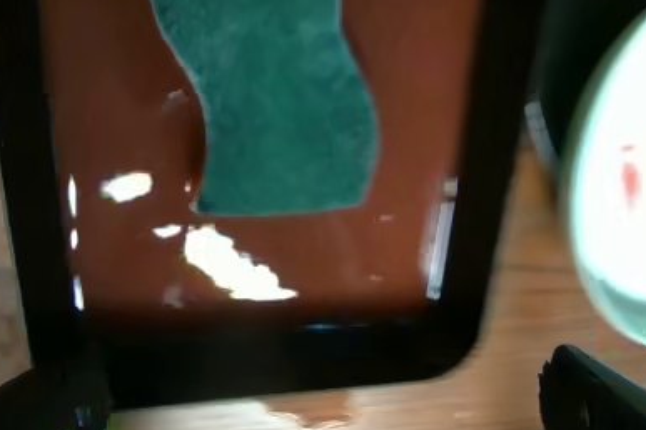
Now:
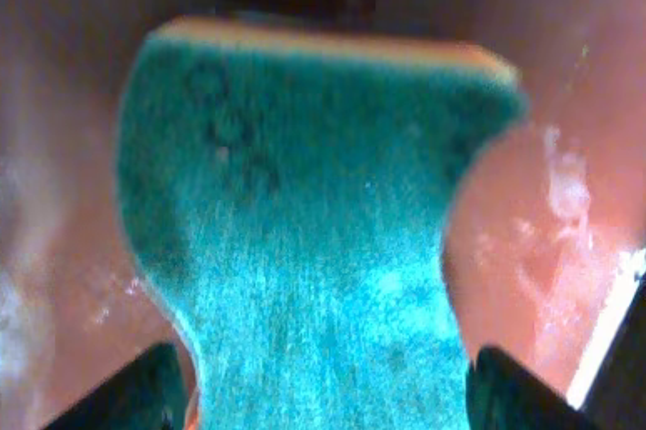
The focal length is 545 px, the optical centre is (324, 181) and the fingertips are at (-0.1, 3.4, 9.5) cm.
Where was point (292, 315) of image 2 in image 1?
[256, 50]
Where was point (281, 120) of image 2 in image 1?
out of view
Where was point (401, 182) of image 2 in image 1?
out of view
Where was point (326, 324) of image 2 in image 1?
[278, 54]
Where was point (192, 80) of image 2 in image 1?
out of view
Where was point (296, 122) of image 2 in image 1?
out of view
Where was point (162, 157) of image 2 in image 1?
out of view
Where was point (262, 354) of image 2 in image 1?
[242, 83]
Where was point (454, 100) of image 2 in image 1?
out of view
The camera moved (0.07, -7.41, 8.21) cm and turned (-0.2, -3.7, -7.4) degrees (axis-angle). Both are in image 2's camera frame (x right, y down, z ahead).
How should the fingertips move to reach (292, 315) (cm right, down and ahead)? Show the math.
Match in image 1: (256, 50)
Lens distortion: small
Corrected for the turn = (256, 50) rotated by (0.2, 3.7, 7.4) degrees = (309, 43)
Parallax in y = 43 − 315 = -272 px
Pixels from centre = 43 − 181 = -138 px
Depth = (focal length × move down − pixels from centre × move ahead) / parallax = (545 × (-7.41) − (-138) × 8.21) / (-272) = (-4038.45 − (-1132.98)) / (-272) = -2905.47 / (-272) = 10.7 cm
Right of the camera = (x − centre x) × depth / focal length = (292 − 324) × 10.7 / 545 = -0.6 cm
Down from the camera = (y − centre y) × depth / focal length = (315 − 181) × 10.7 / 545 = 2.6 cm
Offset = (right, down, depth) − fingertips = (-0.6, 2.6, 10.7) − (-0.1, 3.4, 9.5) = (-0.5, -0.8, 1.2) cm
Between the fingers? maybe
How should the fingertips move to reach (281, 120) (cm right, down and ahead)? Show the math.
Match in image 1: out of view, so can't triangulate
Estimated depth ≈ 8.6 cm
Right of the camera = (x − centre x) × depth / focal length = (281 − 324) × 8.6 / 545 = -0.7 cm
Down from the camera = (y − centre y) × depth / focal length = (120 − 181) × 8.6 / 545 = -1.0 cm
Offset = (right, down, depth) − fingertips = (-0.7, -1.0, 8.6) − (-0.1, 3.4, 9.5) = (-0.6, -4.4, -0.9) cm
Between the fingers? no
